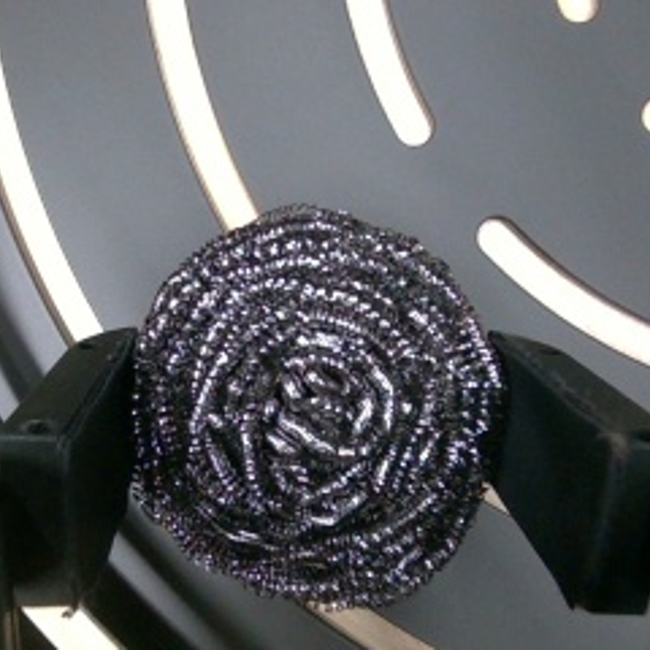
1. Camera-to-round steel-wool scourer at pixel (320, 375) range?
75 mm
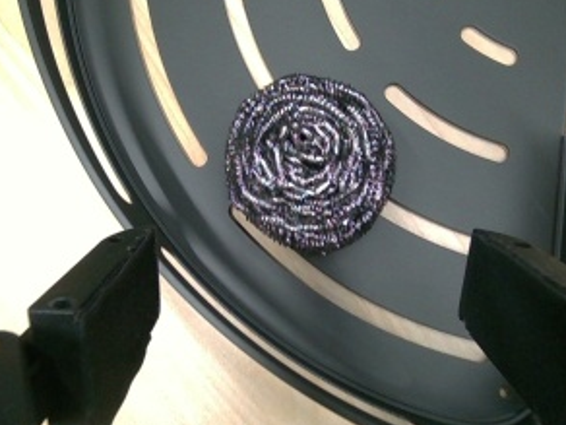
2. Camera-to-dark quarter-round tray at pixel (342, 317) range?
172 mm
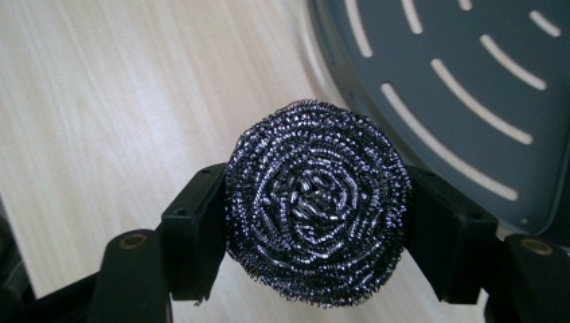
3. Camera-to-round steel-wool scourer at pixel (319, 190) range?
80 mm
